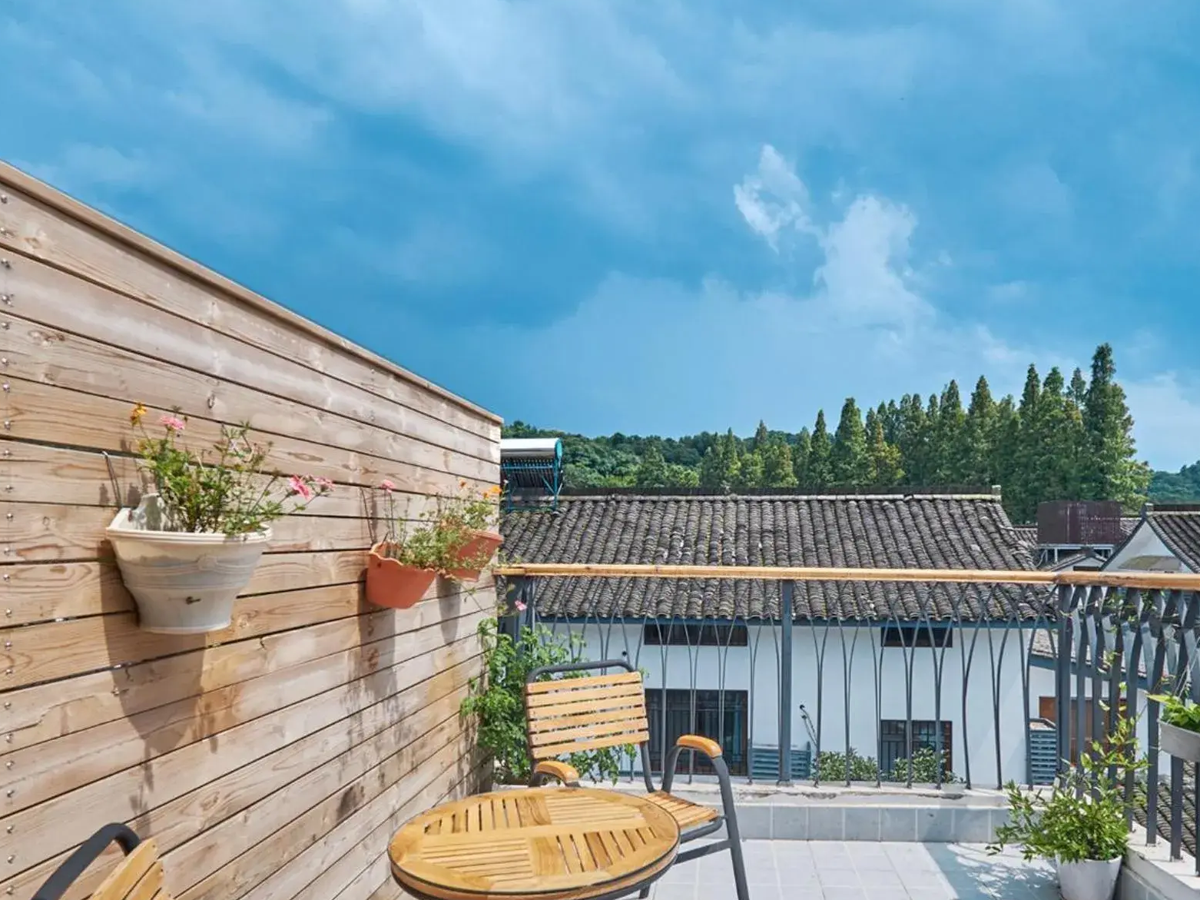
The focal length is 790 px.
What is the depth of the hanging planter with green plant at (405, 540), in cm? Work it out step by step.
Endpoints: (391, 481), (391, 610)
True span ≈ 38.8 cm
Apparent span = 610 - 481 = 129 px
Depth = focal length · true span / apparent span = 790 · 38.8 / 129 = 237.6 cm
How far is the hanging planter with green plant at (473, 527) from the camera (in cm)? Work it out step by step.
Endpoints: (466, 483), (470, 583)
True span ≈ 35.0 cm
Apparent span = √((470 - 466)² + (583 - 483)²) = 100 px
Depth = focal length · true span / apparent span = 790 · 35.0 / 100 = 276.5 cm
